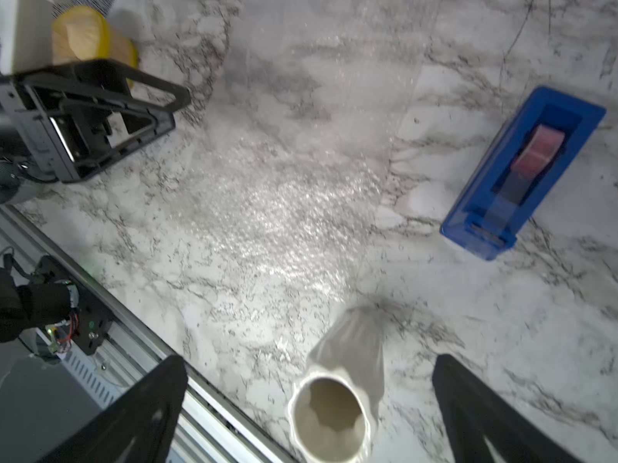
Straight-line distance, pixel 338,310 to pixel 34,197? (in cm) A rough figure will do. About 62 cm.
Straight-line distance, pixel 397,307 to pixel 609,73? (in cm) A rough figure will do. About 34 cm.
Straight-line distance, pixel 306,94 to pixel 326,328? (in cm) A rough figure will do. About 31 cm.
